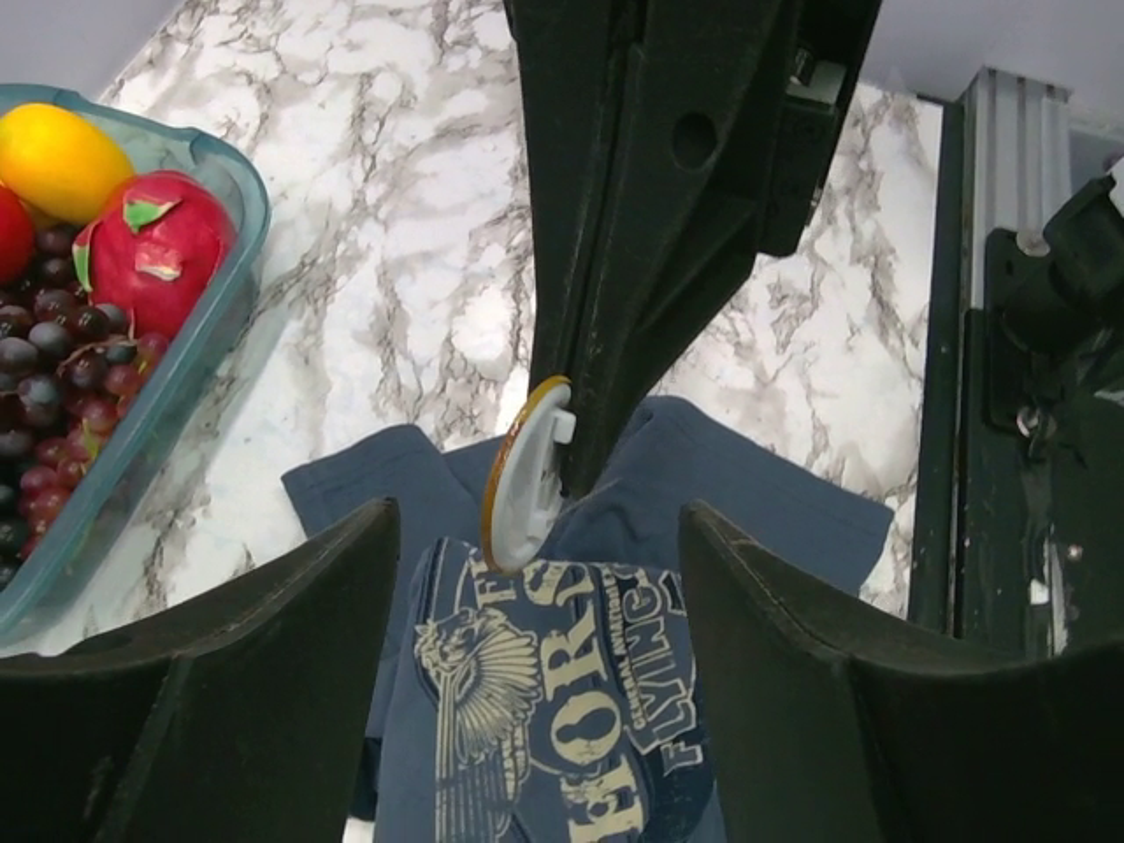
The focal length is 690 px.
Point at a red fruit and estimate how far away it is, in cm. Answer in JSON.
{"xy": [153, 250], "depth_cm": 40.6}
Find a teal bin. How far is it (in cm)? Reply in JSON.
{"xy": [72, 536], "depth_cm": 34.2}
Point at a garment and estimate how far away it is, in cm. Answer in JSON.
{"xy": [677, 457], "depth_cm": 47.1}
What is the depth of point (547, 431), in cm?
14.1
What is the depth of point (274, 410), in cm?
46.6
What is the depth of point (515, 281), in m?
0.53
